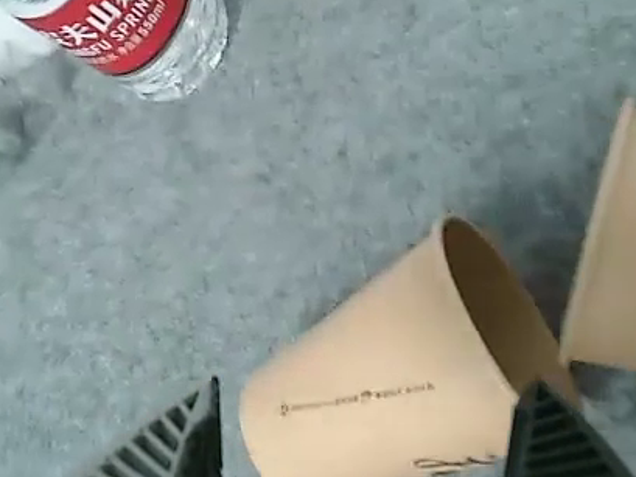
Q: Find the bottle and give the pixel.
A: (108, 3)
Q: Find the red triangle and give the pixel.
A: red triangle not visible
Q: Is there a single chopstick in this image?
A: no
Q: how about the spot at pixel (145, 314), is it farther than 60 cm from the camera
A: no
Q: depth check: the spot at pixel (554, 106) beyond the spot at pixel (456, 351)?
A: yes
Q: Find out if the fallen cup seen at (411, 353) is farther than 8.3 cm from the camera
A: yes
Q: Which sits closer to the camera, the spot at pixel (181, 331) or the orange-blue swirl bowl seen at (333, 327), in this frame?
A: not in view
